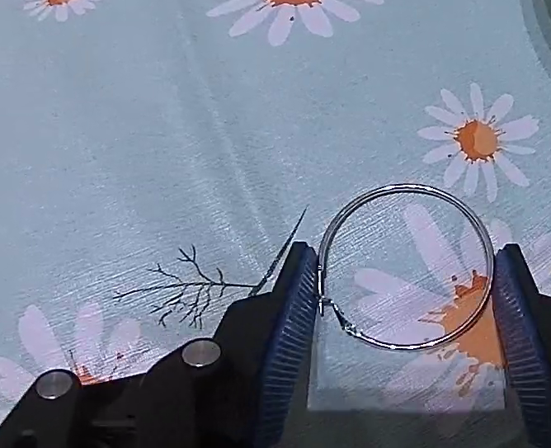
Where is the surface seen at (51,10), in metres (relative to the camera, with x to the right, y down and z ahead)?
(-0.099, -0.082, 0.186)

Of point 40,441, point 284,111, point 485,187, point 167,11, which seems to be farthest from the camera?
point 167,11

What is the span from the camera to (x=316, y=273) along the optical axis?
0.12 metres

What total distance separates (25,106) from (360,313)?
13.2 centimetres

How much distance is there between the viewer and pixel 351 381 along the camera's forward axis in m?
0.11

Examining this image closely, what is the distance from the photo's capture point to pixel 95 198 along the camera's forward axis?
0.458 ft

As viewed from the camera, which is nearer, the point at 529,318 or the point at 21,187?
the point at 529,318

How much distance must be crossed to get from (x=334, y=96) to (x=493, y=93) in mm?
48

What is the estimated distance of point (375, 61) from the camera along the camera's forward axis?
14.9 centimetres

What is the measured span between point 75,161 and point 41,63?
0.174ft

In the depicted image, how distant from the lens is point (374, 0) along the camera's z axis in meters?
0.16

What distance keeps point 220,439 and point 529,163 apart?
0.10m

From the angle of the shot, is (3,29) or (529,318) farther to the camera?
(3,29)

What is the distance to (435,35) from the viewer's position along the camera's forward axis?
0.15 meters

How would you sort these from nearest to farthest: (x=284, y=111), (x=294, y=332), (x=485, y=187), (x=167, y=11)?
1. (x=294, y=332)
2. (x=485, y=187)
3. (x=284, y=111)
4. (x=167, y=11)

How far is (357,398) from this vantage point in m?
0.11

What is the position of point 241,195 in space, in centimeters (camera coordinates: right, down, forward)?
(-0.9, -0.7, 13.3)

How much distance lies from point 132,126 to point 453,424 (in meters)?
0.12

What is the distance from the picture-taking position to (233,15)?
167 mm

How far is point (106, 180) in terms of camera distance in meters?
0.14

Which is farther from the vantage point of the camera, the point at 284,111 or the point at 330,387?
the point at 284,111

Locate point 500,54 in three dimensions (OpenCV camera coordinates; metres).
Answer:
(0.070, -0.053, 0.142)

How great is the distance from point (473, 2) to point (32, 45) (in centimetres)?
16.9
